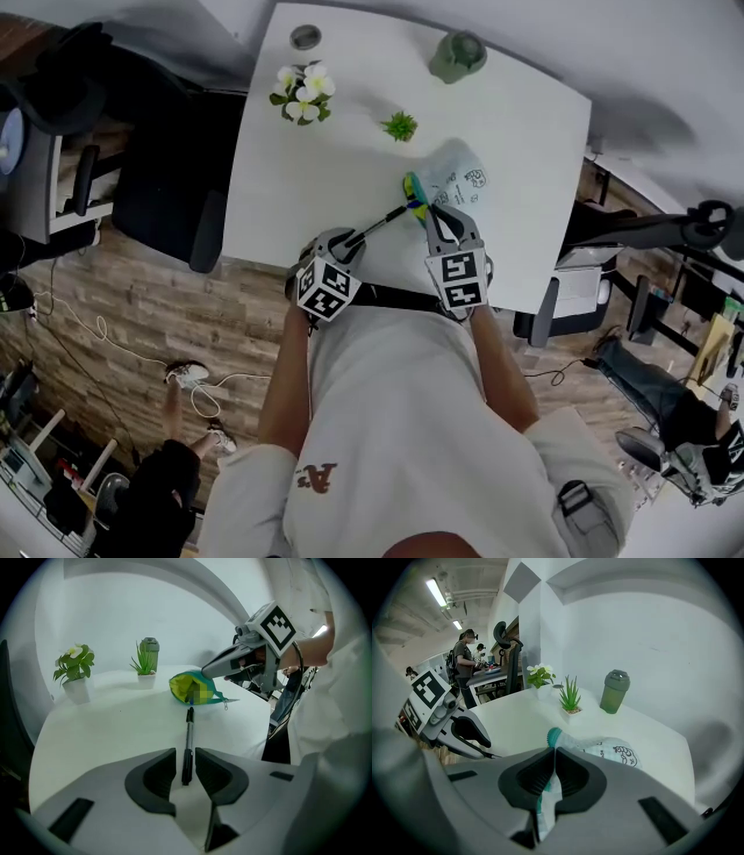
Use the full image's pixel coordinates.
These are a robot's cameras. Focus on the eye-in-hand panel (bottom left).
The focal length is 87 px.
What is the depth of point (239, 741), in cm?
15.1
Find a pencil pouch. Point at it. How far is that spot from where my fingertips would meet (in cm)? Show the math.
Where the fingertips would meet: at (191, 745), depth ~ 11.0 cm
Pencil pouch: at (193, 688), depth ~ 20.2 cm
Ahead = object depth - fingertip depth = 20.2 - 11.0 = 9.2 cm
Right of the fingertips ~ 1.2 cm
Down from the fingertips ~ -9.2 cm
Total distance = sqrt(ahead**2 + right**2 + down**2) = sqrt(9.2**2 + 1.2**2 + (-9.2)**2) = 13.1 cm
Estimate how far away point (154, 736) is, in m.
0.132
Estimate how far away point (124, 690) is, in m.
0.229
